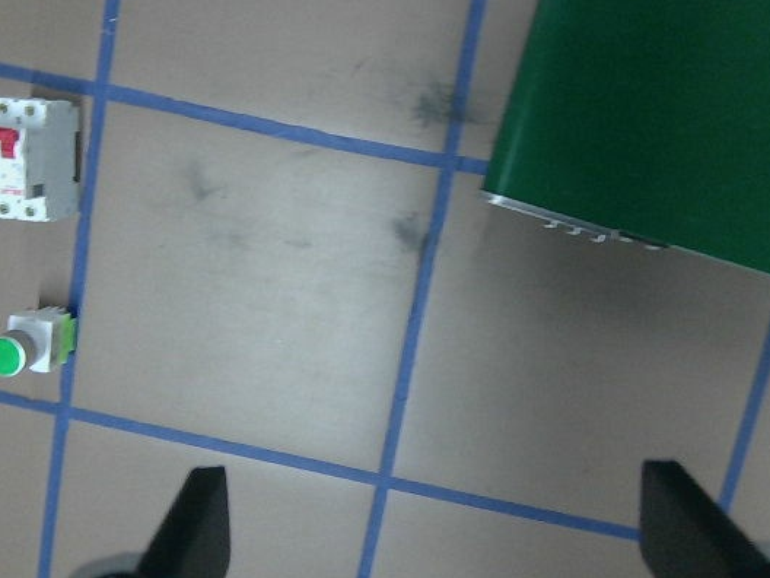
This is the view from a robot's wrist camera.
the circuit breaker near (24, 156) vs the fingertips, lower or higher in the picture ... higher
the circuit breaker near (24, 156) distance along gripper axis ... 26.1 cm
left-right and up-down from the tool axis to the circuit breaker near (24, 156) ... 22.8 cm left, 7.9 cm up
